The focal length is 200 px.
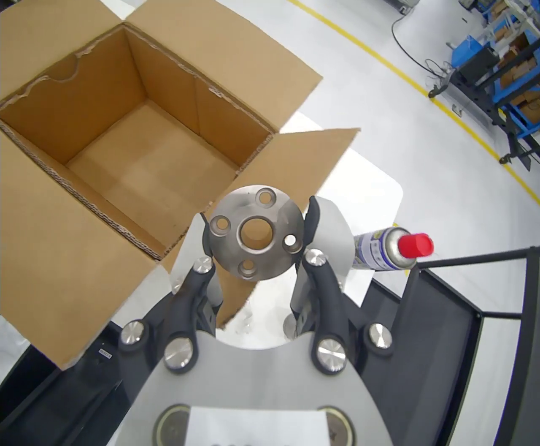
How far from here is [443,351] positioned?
0.651 meters

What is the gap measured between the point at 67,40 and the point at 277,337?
0.590 m

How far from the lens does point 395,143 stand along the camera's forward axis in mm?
1478

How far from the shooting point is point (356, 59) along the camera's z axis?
167.3 cm

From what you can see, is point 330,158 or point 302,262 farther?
point 330,158

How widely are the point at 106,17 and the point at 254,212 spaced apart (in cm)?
42.3

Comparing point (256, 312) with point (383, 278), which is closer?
point (256, 312)

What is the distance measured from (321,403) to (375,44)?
104.93 inches

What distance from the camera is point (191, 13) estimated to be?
0.965 feet

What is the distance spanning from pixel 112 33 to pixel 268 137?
0.295m

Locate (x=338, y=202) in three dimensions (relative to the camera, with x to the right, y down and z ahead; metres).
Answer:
(0.175, -0.026, 0.473)

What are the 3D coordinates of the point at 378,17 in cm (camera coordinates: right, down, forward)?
(126.6, -215.6, 199.8)

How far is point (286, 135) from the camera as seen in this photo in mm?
269

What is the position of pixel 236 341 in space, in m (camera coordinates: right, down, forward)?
(-0.049, 0.231, 0.358)

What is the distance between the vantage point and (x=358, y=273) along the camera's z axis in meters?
0.437

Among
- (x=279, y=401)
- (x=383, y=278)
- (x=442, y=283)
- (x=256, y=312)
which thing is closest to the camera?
(x=279, y=401)

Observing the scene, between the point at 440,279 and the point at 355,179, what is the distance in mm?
608

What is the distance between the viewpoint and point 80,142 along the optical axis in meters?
0.360

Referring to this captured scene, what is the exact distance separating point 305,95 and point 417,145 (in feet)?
5.672

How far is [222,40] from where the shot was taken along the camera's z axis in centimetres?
29.3

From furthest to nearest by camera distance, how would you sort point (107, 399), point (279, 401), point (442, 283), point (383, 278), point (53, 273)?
1. point (383, 278)
2. point (442, 283)
3. point (107, 399)
4. point (53, 273)
5. point (279, 401)

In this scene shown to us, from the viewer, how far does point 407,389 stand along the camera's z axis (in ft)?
1.920

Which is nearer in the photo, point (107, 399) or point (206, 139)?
point (206, 139)
